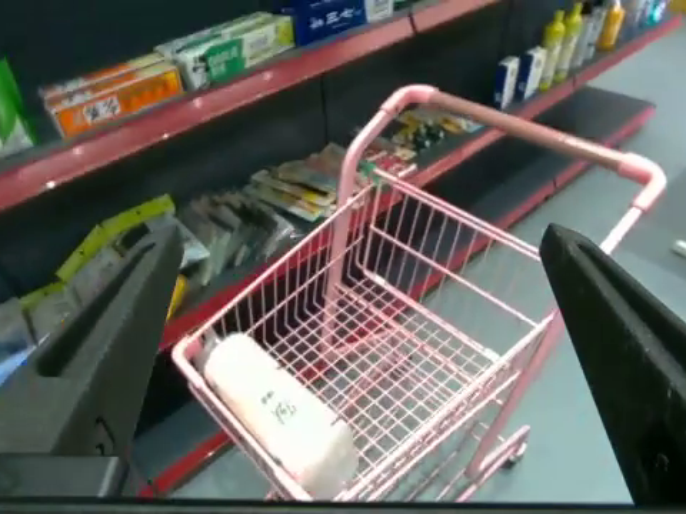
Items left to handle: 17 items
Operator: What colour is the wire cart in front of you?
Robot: The wire cart is pink.
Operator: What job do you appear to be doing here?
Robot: I seem to be putting shop items into a cart or taking them out of it.
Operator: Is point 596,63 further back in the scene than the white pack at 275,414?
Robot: Yes
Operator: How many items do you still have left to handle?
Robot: I have 17 items left to handle.
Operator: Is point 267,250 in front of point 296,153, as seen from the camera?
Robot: Yes
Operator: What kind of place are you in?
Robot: A shop aisle with stocked shelves
